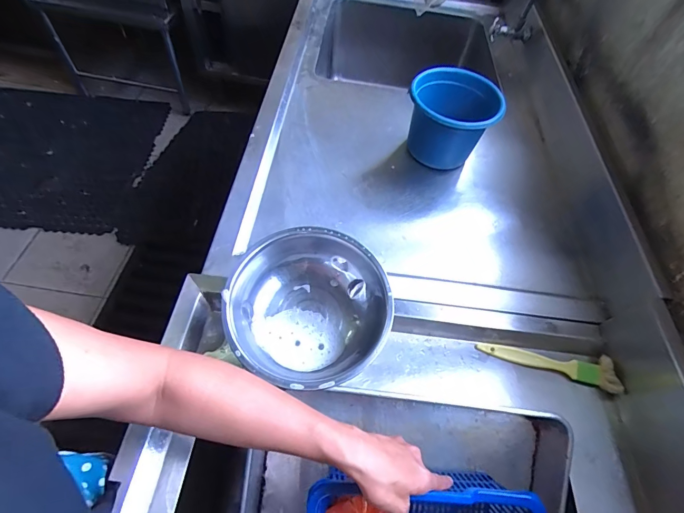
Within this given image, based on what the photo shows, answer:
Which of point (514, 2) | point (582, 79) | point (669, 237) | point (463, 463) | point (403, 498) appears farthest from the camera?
point (514, 2)

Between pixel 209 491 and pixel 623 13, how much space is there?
48.38 inches

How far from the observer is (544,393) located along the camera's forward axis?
1.763 feet

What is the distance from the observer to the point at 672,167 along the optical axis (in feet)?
1.914

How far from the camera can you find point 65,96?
1965 mm

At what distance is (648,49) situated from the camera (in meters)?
0.678

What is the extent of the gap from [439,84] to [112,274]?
1458 mm

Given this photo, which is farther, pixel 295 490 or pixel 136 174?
pixel 136 174

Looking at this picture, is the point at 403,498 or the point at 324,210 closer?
the point at 403,498

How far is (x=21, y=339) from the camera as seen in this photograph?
215mm

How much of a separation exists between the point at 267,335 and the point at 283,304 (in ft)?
0.176

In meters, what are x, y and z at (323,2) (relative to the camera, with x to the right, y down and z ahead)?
(-0.063, -0.858, 1.222)

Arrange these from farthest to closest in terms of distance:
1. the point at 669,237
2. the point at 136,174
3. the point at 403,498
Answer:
the point at 136,174, the point at 669,237, the point at 403,498

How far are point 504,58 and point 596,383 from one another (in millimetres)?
984

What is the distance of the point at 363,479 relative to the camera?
34.1 centimetres

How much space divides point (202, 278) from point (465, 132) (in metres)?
0.559

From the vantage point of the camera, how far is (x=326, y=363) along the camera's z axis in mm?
523

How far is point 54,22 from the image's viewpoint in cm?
169.2

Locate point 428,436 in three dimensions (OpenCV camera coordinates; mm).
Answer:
(116, 244, 488)

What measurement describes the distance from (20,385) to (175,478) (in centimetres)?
30.9

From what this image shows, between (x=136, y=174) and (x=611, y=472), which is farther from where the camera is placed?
(x=136, y=174)

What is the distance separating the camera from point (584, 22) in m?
0.893

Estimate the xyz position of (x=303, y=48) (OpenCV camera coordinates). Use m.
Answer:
(-0.105, -0.563, 0.976)
